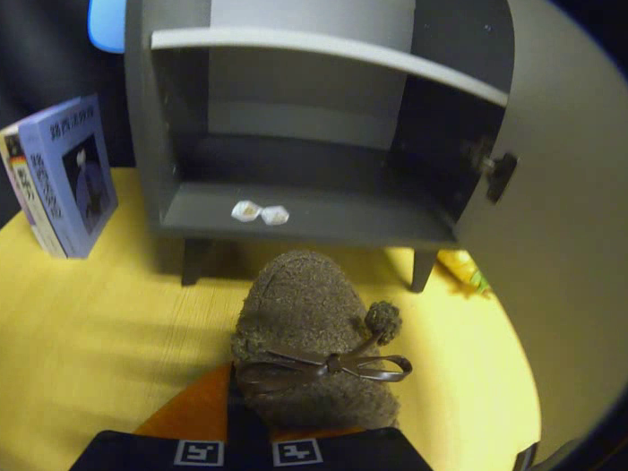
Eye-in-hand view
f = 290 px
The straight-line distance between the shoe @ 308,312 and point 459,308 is 0.36 m.
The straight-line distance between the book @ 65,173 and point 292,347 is 0.37 m.
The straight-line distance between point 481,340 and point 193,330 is 0.39 m.
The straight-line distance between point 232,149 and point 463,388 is 0.50 m.
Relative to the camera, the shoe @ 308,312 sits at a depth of 0.14 m.
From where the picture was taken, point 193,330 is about 0.29 m away.
